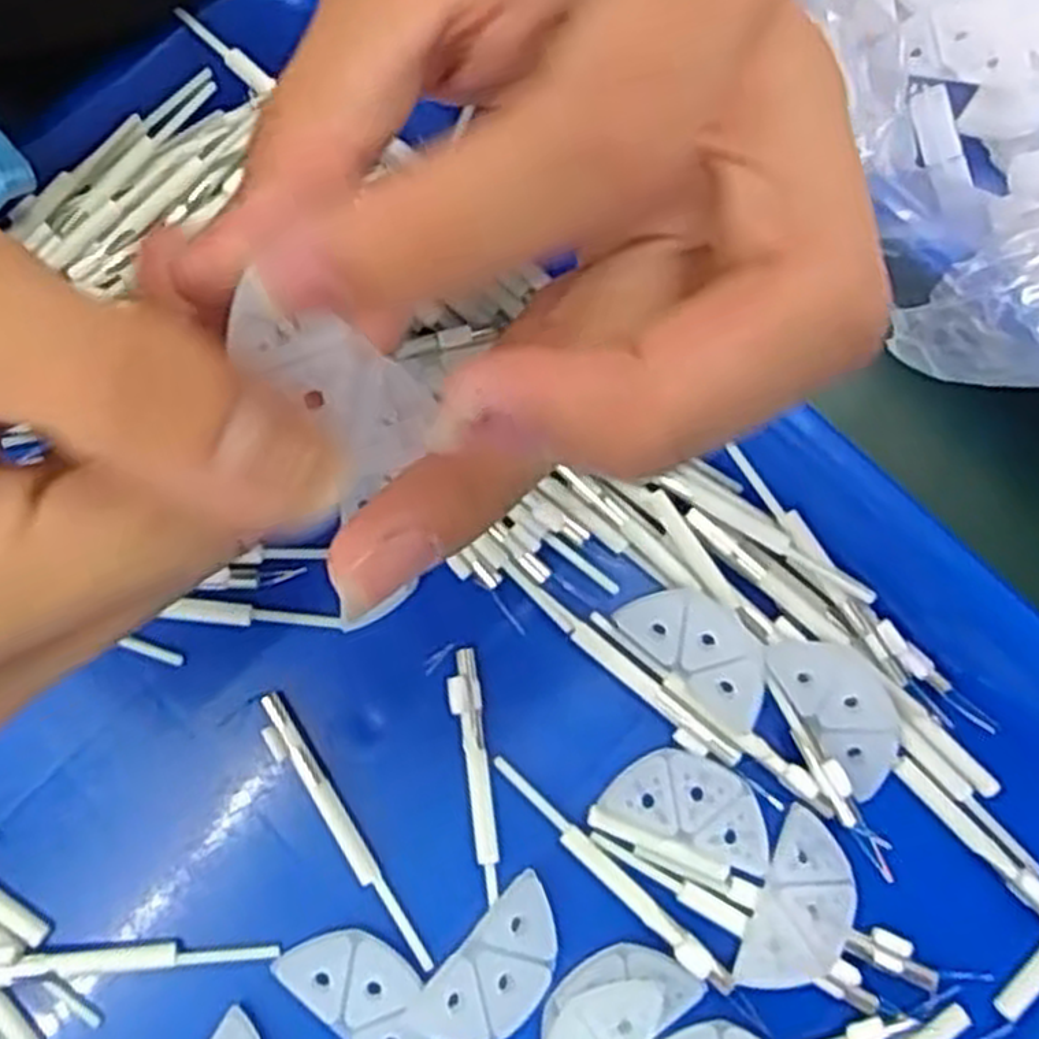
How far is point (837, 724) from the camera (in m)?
0.24
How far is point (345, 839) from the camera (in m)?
0.24
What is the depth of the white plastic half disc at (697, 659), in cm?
24.7
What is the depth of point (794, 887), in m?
0.23
